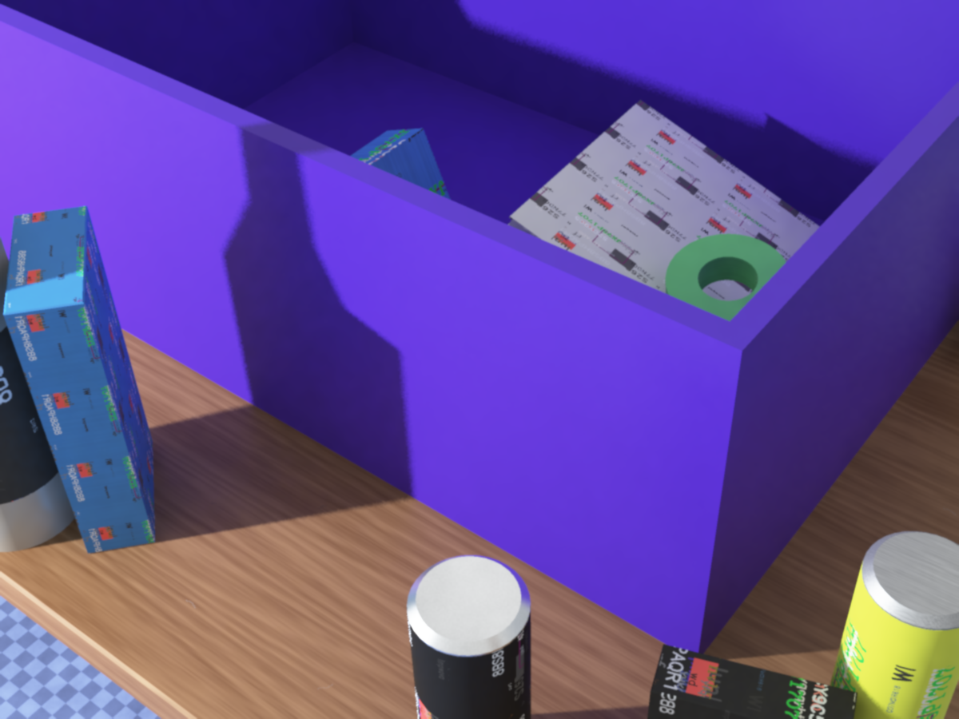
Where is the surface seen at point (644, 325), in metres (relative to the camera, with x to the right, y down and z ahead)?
(0.072, -0.015, 0.573)

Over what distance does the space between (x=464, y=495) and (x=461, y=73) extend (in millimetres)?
495

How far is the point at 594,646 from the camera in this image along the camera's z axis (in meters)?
0.701

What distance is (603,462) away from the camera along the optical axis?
64.6 centimetres

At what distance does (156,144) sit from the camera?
2.434 feet

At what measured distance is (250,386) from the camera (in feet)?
2.734

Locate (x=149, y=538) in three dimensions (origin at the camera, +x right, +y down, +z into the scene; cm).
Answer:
(-19.0, 10.3, 75.9)

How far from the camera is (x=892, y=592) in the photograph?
0.557m

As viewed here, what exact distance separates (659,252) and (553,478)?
0.165m

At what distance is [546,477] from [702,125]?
41.0 cm

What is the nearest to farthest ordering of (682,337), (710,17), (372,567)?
1. (682,337)
2. (372,567)
3. (710,17)

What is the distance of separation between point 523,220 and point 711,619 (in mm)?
236

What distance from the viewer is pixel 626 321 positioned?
57.8 centimetres

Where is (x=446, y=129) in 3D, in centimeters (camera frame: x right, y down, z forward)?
(-2.7, -18.8, 107.5)

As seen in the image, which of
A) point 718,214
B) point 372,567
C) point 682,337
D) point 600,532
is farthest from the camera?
point 718,214

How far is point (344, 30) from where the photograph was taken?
1.170 meters

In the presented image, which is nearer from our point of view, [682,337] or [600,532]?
[682,337]

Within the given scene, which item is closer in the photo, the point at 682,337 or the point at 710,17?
the point at 682,337

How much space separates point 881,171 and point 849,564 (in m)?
0.229

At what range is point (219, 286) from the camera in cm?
78.7

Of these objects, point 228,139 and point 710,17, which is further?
point 710,17

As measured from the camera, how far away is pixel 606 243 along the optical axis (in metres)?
0.747

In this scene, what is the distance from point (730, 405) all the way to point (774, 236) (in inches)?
12.07
